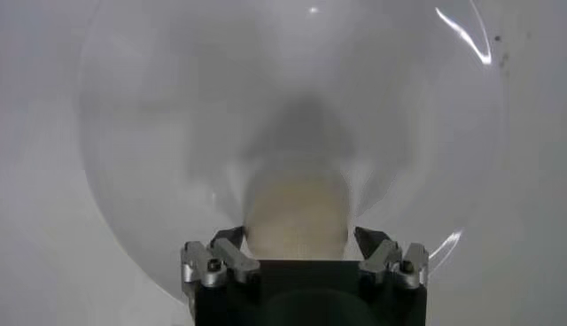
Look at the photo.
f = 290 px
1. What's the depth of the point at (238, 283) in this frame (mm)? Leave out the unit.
148
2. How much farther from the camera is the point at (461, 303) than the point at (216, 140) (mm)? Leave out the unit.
37
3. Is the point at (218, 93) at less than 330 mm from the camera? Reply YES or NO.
YES
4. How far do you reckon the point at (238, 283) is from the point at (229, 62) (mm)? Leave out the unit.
161
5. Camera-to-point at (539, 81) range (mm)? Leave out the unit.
256
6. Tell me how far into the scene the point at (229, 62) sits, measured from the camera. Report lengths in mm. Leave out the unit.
225
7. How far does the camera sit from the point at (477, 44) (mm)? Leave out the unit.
238
